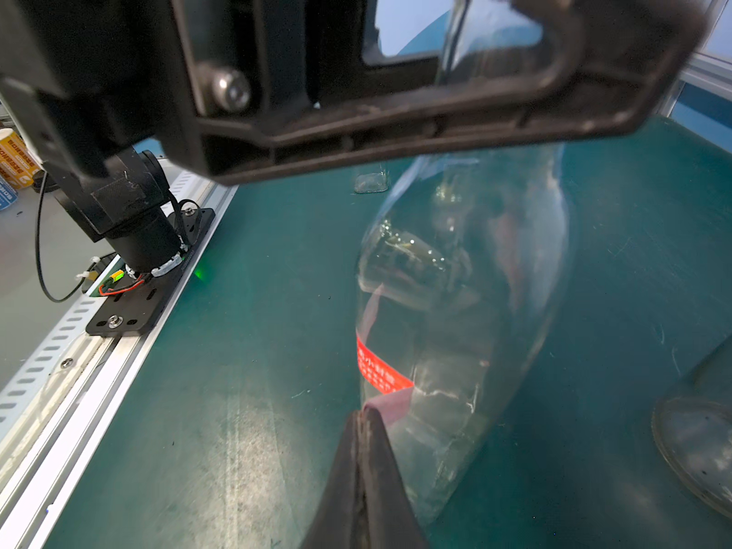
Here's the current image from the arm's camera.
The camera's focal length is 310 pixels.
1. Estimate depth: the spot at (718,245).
32.9 cm
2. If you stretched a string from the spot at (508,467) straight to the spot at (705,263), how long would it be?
29.1 cm
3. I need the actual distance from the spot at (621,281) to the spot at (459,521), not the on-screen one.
26.1 cm
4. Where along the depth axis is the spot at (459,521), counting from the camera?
20.4 cm
